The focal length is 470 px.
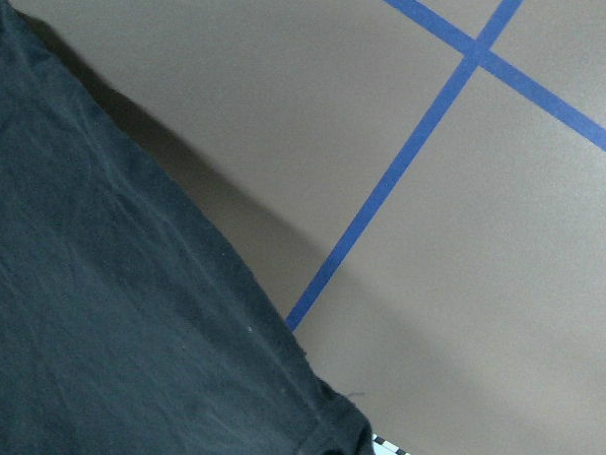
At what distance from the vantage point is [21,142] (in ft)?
0.98

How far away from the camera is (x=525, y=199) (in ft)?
0.97

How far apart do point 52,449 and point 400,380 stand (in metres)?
0.25

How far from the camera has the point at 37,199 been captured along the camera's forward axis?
0.988ft

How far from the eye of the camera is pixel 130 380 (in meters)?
0.31

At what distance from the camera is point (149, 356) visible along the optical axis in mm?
297

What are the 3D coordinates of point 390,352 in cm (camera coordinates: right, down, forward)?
(6.3, 9.0, 33.7)

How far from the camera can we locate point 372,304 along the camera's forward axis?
1.078ft

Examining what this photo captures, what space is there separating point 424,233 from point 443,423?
0.15 metres

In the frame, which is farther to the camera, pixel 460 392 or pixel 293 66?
pixel 460 392

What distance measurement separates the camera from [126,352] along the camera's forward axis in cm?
30.2

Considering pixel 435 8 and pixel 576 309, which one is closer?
pixel 435 8

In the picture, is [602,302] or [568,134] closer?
[568,134]

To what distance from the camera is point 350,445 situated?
171 mm

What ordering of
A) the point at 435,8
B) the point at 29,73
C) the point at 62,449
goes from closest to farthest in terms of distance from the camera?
the point at 435,8 → the point at 29,73 → the point at 62,449

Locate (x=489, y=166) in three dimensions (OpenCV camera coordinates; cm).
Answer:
(11.7, -3.9, 29.4)

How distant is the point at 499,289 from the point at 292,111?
7.16 inches

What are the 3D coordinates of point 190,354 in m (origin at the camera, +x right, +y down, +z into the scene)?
(-0.069, 0.078, 0.288)

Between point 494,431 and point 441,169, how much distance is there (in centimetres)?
20.1

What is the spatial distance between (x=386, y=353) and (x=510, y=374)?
0.09 metres

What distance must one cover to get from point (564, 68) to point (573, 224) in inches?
3.81

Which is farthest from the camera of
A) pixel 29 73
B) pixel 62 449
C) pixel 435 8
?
pixel 62 449

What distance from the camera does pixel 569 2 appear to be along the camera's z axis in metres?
0.26
